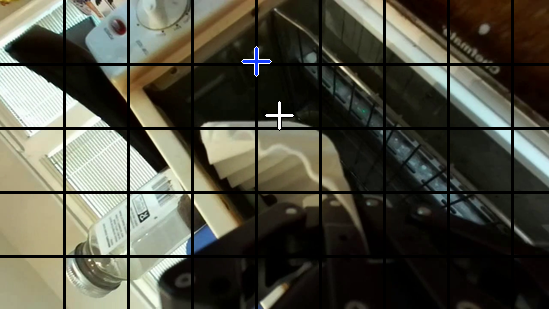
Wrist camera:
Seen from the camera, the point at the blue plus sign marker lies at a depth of 28.4 centimeters.
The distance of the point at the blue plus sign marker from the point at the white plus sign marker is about 11.4 centimeters.
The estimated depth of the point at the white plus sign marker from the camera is 39.0 centimeters.
